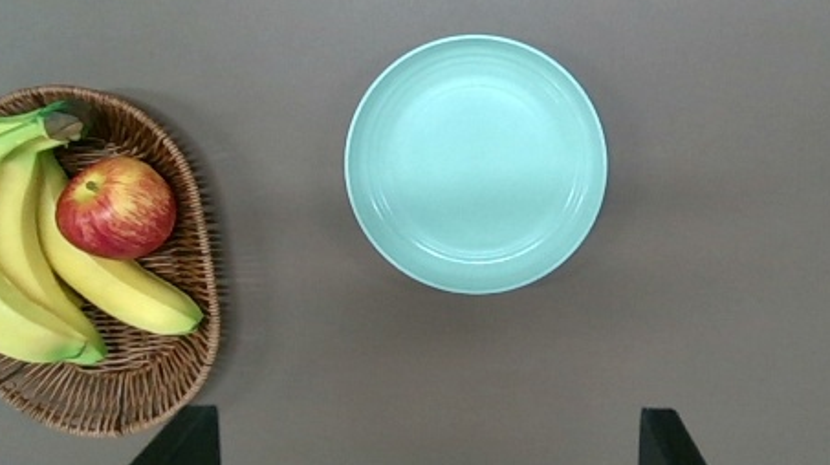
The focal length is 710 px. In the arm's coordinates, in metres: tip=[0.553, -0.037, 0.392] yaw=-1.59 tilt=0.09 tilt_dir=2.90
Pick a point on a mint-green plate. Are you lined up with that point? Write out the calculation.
Mint-green plate: at (477, 138)
Going straight down, the gripper lands at: (473, 145)
Offset right in the image ~ 0.003 m
Offset up in the image ~ 0.006 m
Image right, in the arm's axes = (cos(yaw), sin(yaw)) = (cos(-1.59), sin(-1.59)) = (-0.019, -1.000)
Image up, in the arm's axes = (-sin(yaw), cos(yaw)) = (1.000, -0.019)
Move = offset right * image right + offset up * image up = 0.003 * (-0.019, -1.000) + 0.006 * (1.000, -0.019) = (0.006, -0.003) m
Target = tip + move = (0.553, -0.037) + (0.006, -0.003) = (0.559, -0.040) m
Length of the move = sqrt(0.006**2 + (-0.003)**2) = 0.007 m
Lined up (within 0.02 m)? 0.007 < 0.02, so yes
